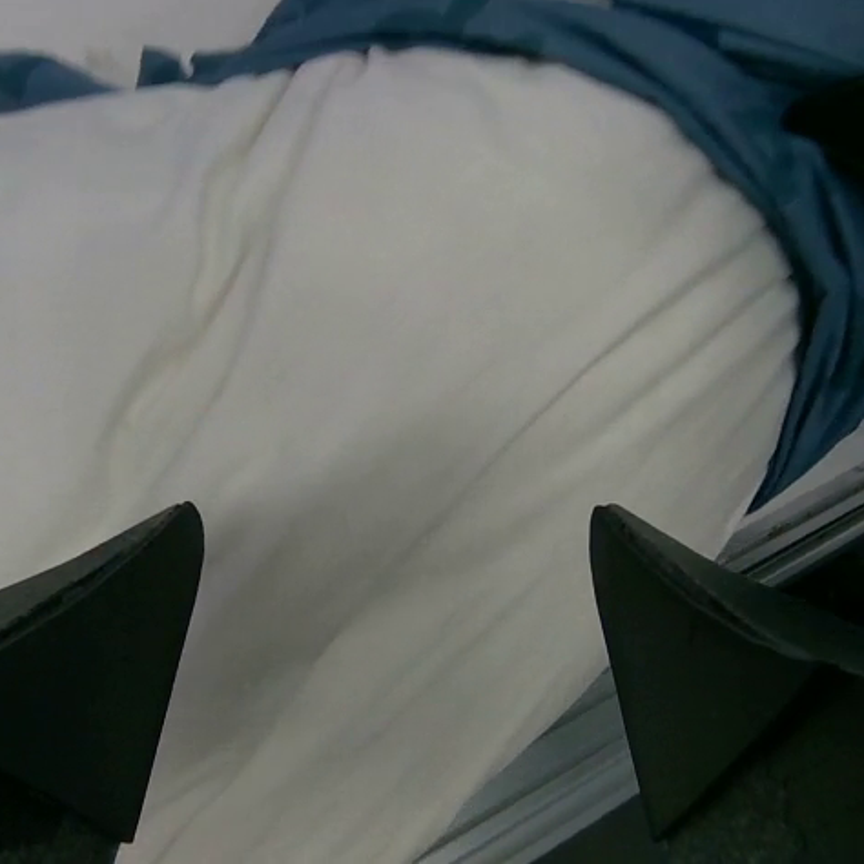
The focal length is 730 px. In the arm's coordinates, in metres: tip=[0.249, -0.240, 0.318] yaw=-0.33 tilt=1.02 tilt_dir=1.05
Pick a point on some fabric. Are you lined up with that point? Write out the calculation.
Fabric: pixel (720, 61)
Going straight down, the gripper lands at: (330, 516)
Offset right in the image ≈ 0.140 m
Offset up in the image ≈ 0.169 m
Image right, in the arm's axes = (cos(yaw), sin(yaw)) = (cos(-0.33), sin(-0.33)) = (0.946, -0.324)
Image up, in the arm's axes = (-sin(yaw), cos(yaw)) = (0.324, 0.946)
Move = offset right × image right + offset up × image up = 0.140 × (0.946, -0.324) + 0.169 × (0.324, 0.946) = (0.187, 0.115) m
Goal = tip + move = (0.249, -0.240) + (0.187, 0.115) = (0.436, -0.125) m
Length of the move = √(0.187² + 0.115²) = 0.220 m
Lined up (within 0.02 m)? 0.220 ≥ 0.02, so no
